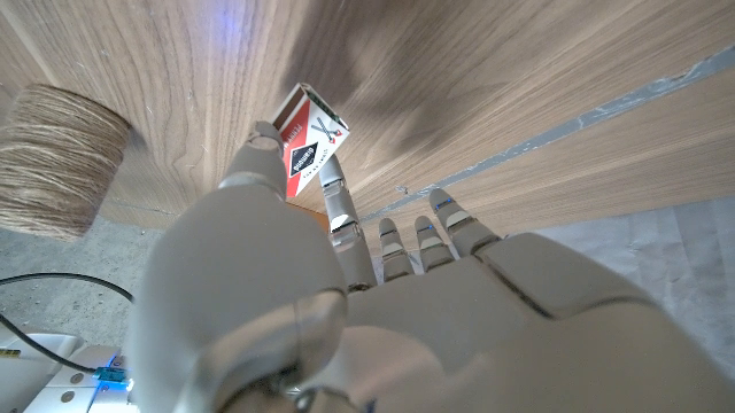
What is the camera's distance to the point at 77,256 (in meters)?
0.62

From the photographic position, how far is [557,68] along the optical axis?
0.16m

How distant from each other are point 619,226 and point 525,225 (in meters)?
0.11

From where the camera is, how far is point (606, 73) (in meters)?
0.16

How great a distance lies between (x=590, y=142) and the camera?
8.63 inches

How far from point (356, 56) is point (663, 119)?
230 millimetres

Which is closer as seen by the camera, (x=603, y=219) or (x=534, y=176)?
(x=534, y=176)

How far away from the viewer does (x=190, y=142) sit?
0.878 ft

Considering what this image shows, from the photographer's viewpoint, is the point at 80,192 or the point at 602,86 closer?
the point at 602,86

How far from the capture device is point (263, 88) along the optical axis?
0.618ft

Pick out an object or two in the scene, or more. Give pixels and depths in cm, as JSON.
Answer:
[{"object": "match box", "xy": [306, 142], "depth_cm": 13.2}]

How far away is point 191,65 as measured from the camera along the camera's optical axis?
0.571 ft

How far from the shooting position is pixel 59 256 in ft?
1.99

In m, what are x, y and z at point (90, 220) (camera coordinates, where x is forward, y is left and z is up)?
(0.219, 0.234, -0.006)

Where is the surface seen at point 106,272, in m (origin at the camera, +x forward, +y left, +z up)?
(0.643, 0.645, -0.137)

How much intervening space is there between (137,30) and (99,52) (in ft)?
0.14

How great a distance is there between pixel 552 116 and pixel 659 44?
6.0 centimetres
